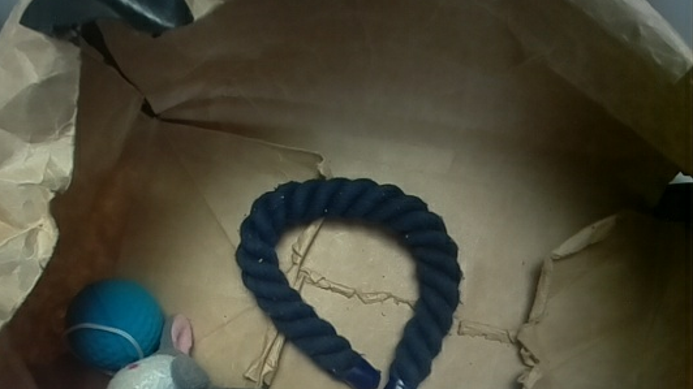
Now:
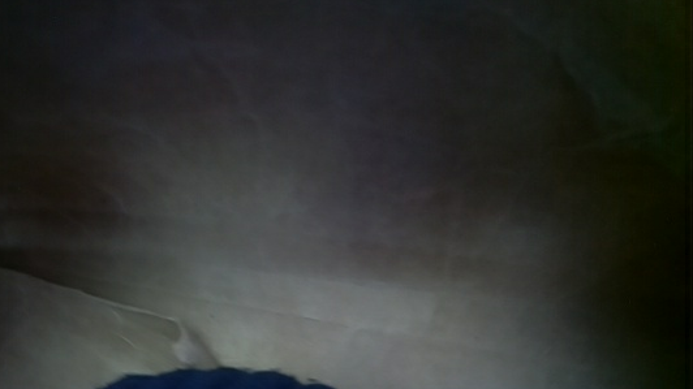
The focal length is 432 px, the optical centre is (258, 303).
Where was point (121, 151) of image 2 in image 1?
[300, 62]
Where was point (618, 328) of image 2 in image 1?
[553, 172]
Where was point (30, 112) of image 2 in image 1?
[271, 39]
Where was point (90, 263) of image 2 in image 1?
[262, 130]
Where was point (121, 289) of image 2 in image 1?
[280, 144]
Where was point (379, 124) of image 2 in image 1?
[430, 53]
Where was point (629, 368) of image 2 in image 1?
[560, 195]
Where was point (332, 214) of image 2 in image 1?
[401, 102]
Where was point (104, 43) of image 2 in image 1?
[318, 10]
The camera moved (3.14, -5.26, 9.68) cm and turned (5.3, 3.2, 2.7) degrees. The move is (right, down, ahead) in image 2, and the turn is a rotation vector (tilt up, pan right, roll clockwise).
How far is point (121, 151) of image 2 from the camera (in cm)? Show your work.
Match in image 1: (300, 62)
Lens distortion: small
With the camera's turn undone = (300, 62) rotated by (-5.3, -3.2, -2.7) degrees = (264, 112)
Disparity in x = 264 − 121 = 143 px
Pixels from centre = 264 − 258 = 6 px
Depth = (focal length × move right − pixels from centre × move ahead) / disparity = (432 × 3.14 − 6 × 9.68) / 143 = (1356.48 − 58.08) / 143 = 1298.4 / 143 = 9.1 cm
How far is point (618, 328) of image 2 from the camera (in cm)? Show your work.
Match in image 1: (553, 172)
Lens distortion: too large to triangulate
Depth ≈ 9.7 cm
